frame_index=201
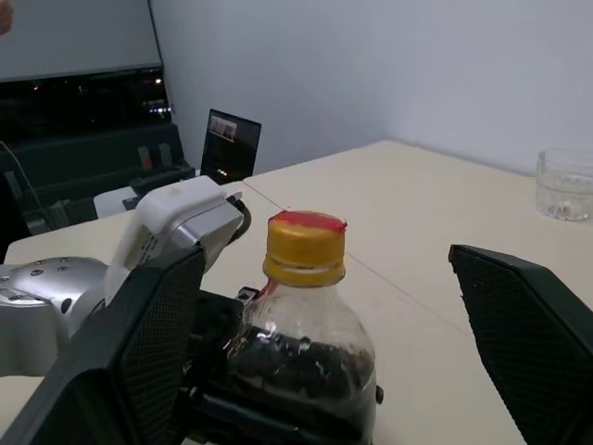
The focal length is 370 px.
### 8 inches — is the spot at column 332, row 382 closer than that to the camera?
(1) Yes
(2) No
(1)

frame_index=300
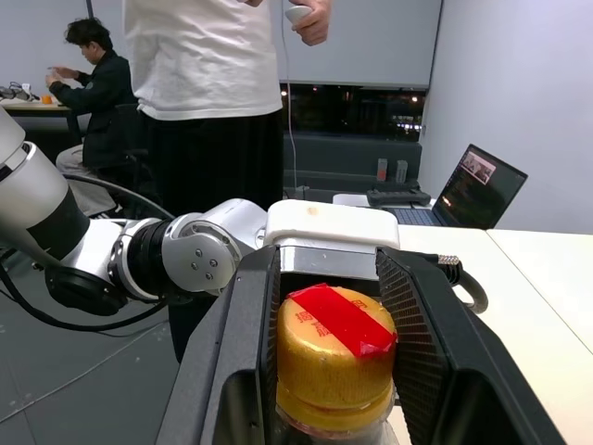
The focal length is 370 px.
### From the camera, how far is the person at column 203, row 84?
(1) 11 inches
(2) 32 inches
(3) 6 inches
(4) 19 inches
(2)

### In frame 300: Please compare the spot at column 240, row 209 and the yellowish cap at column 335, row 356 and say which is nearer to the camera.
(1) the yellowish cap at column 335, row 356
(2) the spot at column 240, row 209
(1)

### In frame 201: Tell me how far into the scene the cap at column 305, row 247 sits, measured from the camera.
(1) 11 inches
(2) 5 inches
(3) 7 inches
(2)

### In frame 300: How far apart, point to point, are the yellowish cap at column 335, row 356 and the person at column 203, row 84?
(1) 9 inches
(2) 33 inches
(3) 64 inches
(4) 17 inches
(2)

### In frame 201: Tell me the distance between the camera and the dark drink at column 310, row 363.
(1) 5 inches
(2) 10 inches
(1)

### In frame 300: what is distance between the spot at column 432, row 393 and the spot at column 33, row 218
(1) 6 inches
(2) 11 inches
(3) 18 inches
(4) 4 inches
(2)

